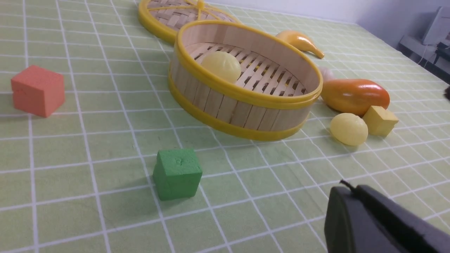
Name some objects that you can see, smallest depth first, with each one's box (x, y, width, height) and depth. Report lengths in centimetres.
1. green block: [153, 149, 49, 52], 27.7 cm
2. red block: [11, 65, 54, 52], 30.7 cm
3. pale yellow potato: [201, 51, 40, 33], 41.5 cm
4. pale yellow potato: [330, 113, 38, 33], 43.7 cm
5. round wooden basket: [168, 20, 155, 121], 47.5 cm
6. yellow block: [362, 106, 37, 30], 48.8 cm
7. orange eggplant: [321, 79, 69, 38], 50.2 cm
8. round basket lid: [138, 0, 102, 45], 56.3 cm
9. yellow banana: [276, 30, 48, 29], 67.2 cm

